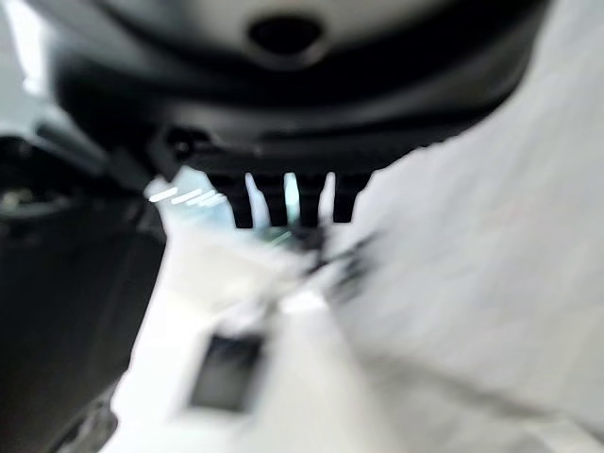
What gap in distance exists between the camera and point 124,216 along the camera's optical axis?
2.61 inches

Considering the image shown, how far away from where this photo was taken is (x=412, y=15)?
0.141ft

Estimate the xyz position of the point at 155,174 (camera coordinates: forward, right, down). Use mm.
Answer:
(70, -36, -15)

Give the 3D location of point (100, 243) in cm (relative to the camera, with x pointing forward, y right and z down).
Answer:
(6.4, -4.5, 0.2)

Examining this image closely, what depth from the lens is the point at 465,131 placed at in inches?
2.61

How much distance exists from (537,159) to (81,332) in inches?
51.54

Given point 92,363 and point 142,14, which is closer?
point 142,14

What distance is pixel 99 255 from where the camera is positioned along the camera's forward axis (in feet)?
0.212

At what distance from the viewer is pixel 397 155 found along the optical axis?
0.238ft

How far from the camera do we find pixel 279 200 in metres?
0.123

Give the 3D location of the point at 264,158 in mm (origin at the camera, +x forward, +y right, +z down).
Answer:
(70, -9, -19)

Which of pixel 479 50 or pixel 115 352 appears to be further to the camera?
pixel 115 352

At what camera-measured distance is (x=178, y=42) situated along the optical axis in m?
0.045

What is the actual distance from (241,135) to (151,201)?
0.030m

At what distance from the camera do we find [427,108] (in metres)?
0.058

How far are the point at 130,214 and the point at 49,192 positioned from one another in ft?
0.049

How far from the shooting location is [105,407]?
0.297ft

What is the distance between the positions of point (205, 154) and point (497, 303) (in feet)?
3.765

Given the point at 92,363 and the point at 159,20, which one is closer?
the point at 159,20

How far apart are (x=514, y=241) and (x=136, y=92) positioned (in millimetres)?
1207
